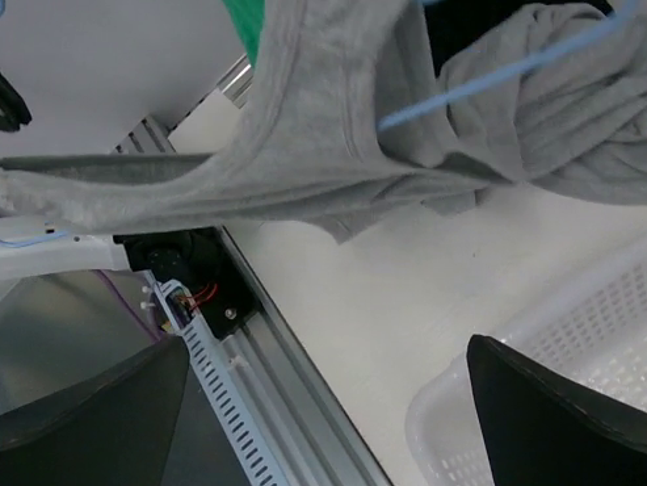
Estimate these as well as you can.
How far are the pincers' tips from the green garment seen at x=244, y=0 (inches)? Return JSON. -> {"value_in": 16.1}
